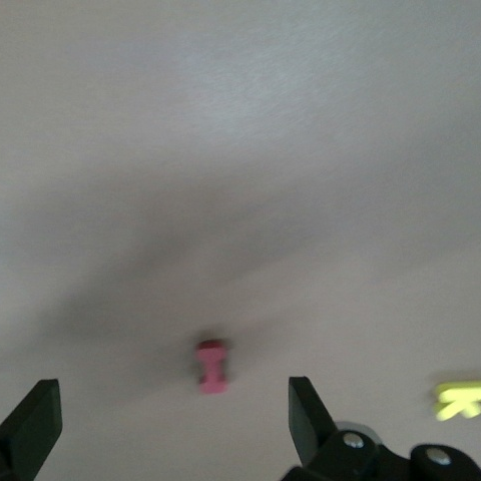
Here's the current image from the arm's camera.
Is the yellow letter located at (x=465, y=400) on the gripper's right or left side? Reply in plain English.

With respect to the fingers, the yellow letter located at (x=465, y=400) is located on the right.

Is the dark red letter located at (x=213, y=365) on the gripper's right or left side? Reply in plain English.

With respect to the fingers, the dark red letter located at (x=213, y=365) is located on the right.

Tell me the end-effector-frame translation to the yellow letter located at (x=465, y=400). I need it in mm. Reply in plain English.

Using the gripper's own axes, the move from the fingertips to the yellow letter located at (x=465, y=400) is 178 millimeters to the right, 49 millimeters down and 71 millimeters forward.

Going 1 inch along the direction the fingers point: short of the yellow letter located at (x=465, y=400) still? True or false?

True

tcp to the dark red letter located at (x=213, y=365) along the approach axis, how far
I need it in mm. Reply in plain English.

Counting only the direction the gripper points, the dark red letter located at (x=213, y=365) is ahead of the jaw tips by 64 millimeters.

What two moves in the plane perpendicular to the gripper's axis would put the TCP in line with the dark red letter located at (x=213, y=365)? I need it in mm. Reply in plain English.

The sideways and vertical offset from the gripper's axis to the dark red letter located at (x=213, y=365) is 19 millimeters to the right and 21 millimeters down.

